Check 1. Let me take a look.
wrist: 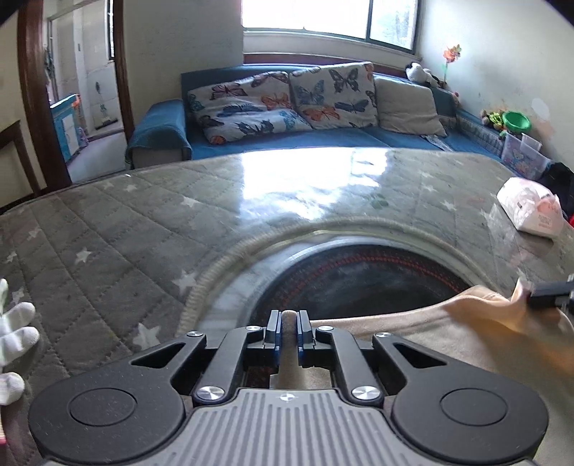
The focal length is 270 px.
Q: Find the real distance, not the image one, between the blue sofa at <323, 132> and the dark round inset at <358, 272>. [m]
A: 1.415 metres
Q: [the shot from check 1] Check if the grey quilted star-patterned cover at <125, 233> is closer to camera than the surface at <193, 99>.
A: yes
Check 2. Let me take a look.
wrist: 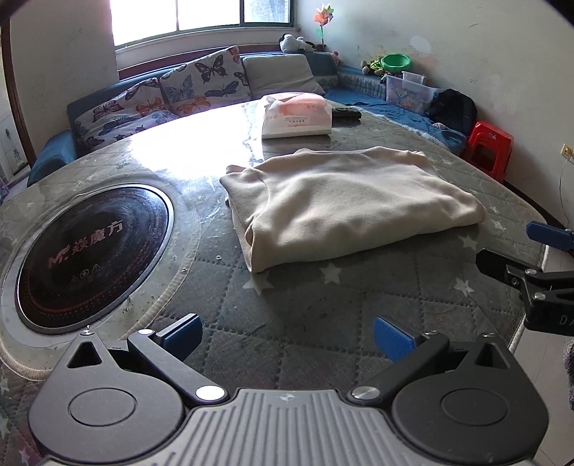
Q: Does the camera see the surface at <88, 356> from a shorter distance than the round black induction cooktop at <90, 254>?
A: yes
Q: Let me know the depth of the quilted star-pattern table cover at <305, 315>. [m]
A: 0.195 metres
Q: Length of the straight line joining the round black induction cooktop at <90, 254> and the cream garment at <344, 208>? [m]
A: 0.275 metres
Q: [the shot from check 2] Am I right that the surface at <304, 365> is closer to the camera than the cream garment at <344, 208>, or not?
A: yes
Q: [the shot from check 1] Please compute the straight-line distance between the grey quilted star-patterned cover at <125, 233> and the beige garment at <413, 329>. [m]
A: 0.285 metres
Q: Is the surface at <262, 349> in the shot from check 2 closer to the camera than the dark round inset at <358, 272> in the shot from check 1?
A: yes
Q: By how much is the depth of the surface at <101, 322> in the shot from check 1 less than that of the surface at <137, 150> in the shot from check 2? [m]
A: 0.257 metres
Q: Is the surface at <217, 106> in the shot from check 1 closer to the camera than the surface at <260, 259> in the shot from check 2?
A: no
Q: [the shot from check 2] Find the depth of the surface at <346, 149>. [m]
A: 0.403 metres
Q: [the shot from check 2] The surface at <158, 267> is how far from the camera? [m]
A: 0.222 metres
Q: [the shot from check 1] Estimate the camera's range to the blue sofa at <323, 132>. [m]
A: 1.443 metres
